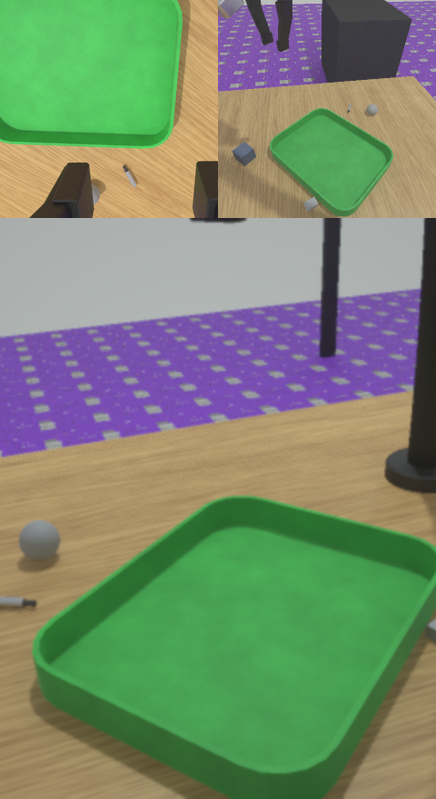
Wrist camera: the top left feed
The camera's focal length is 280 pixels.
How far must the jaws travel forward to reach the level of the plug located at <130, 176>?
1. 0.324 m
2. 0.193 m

1.

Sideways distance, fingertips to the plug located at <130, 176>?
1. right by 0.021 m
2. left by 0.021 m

2.

